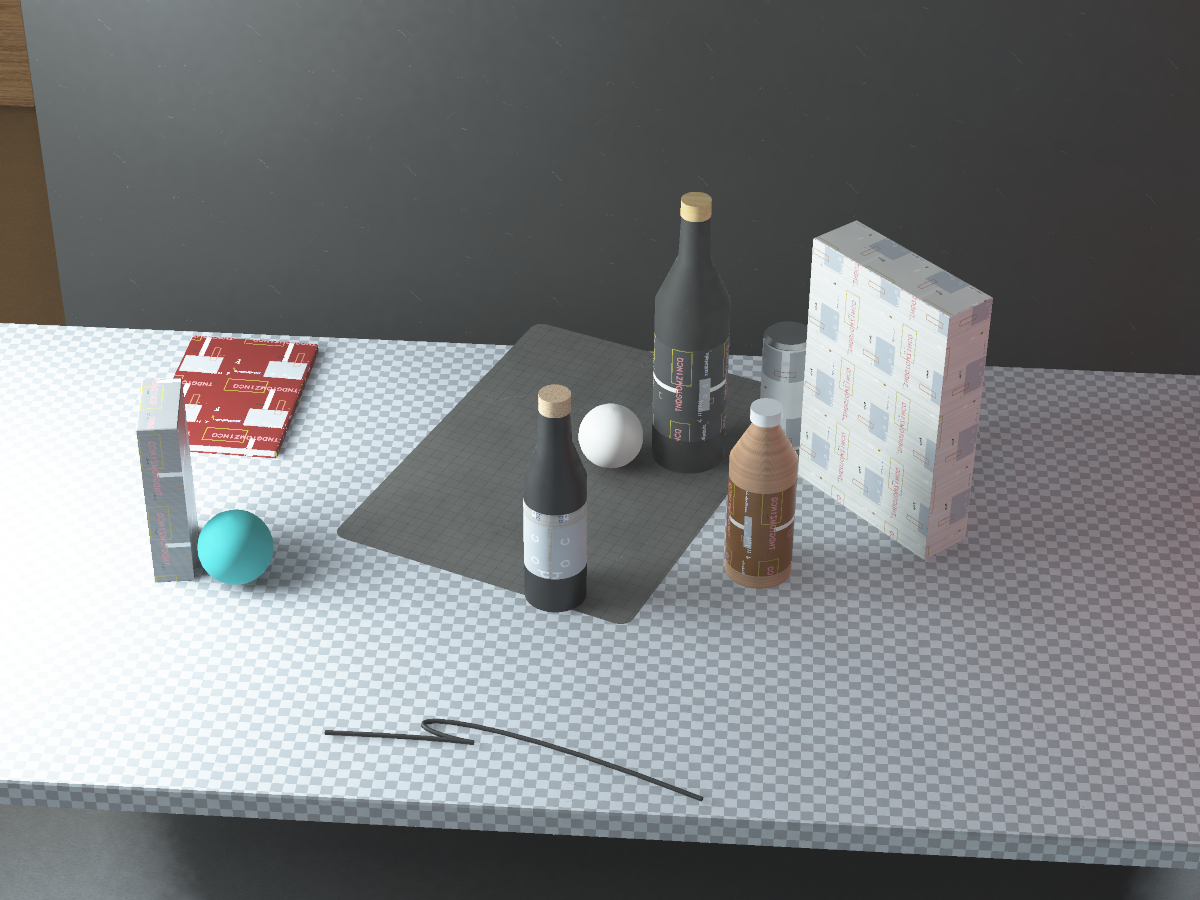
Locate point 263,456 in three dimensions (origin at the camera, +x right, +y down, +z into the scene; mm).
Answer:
(-349, 7, 2543)

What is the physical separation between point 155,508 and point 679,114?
0.868 meters

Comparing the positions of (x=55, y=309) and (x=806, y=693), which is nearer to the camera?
(x=806, y=693)

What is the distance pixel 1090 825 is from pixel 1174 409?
0.668 m

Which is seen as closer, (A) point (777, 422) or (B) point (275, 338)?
(A) point (777, 422)

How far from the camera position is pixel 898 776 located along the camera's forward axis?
7.061 feet

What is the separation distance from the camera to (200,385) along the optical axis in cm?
263.4

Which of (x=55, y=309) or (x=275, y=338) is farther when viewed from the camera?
(x=55, y=309)

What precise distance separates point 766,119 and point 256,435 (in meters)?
0.728

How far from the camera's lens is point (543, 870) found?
3.013 meters

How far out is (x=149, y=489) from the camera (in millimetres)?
2306

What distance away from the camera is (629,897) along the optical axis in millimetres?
2977

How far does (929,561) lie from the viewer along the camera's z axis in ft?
7.894

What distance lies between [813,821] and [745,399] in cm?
65.1

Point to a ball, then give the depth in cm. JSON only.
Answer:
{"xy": [235, 547], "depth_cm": 232.2}

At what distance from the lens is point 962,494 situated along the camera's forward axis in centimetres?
239.6

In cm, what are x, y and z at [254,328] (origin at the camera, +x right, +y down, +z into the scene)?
(-43.3, -15.2, 307.1)

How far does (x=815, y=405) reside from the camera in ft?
8.060
